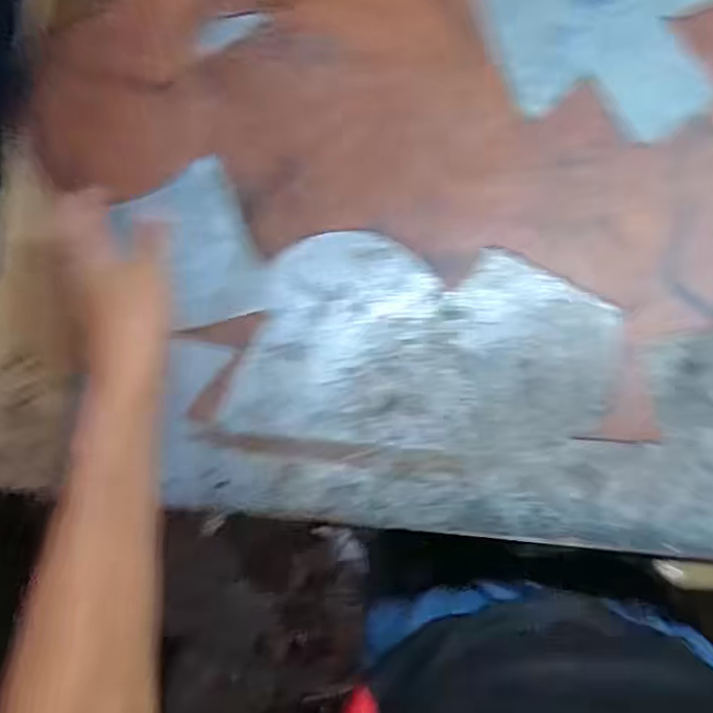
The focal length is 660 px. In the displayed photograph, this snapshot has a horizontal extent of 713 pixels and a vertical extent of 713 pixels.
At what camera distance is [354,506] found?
498 mm

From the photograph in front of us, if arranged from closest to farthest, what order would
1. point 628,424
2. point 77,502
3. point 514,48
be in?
point 77,502
point 628,424
point 514,48

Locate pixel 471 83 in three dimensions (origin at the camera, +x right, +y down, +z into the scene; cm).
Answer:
(9.7, -22.0, 55.1)

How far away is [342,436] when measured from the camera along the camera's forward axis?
515 mm

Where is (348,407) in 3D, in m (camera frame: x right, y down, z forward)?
(-0.004, 0.041, 0.520)

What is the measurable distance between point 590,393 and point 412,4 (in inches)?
13.62

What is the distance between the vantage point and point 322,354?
529 mm

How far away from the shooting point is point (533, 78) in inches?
21.32

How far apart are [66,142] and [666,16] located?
485 mm

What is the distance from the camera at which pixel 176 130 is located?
0.57 meters

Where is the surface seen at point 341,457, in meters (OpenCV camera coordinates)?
(-0.009, 0.078, 0.510)

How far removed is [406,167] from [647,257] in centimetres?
20.7

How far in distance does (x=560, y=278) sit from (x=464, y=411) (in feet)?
0.42

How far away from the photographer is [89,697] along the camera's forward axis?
343 mm

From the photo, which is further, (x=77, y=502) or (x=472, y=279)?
(x=472, y=279)

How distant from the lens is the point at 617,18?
523mm

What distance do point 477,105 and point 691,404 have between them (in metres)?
0.29

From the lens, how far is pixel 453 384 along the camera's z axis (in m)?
0.51

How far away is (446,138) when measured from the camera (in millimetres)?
549

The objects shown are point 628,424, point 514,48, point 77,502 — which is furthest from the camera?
point 514,48

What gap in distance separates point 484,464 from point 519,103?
0.29 metres

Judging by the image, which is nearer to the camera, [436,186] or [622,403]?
[622,403]

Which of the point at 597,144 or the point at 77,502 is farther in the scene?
the point at 597,144
